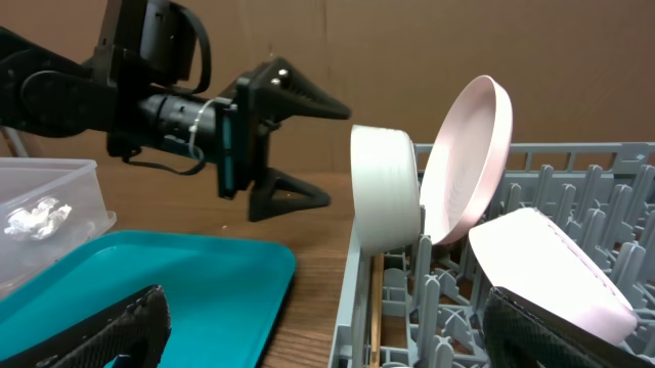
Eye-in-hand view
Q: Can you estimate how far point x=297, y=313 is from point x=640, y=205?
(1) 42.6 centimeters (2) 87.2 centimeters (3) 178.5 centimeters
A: 1
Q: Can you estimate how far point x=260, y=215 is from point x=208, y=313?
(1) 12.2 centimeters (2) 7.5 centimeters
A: 1
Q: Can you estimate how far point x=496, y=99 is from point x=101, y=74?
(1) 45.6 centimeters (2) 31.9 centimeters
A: 2
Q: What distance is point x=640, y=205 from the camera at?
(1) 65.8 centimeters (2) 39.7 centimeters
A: 2
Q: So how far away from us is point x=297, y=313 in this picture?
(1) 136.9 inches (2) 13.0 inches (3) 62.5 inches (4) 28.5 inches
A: 2
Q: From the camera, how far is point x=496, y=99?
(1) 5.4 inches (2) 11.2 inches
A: 2
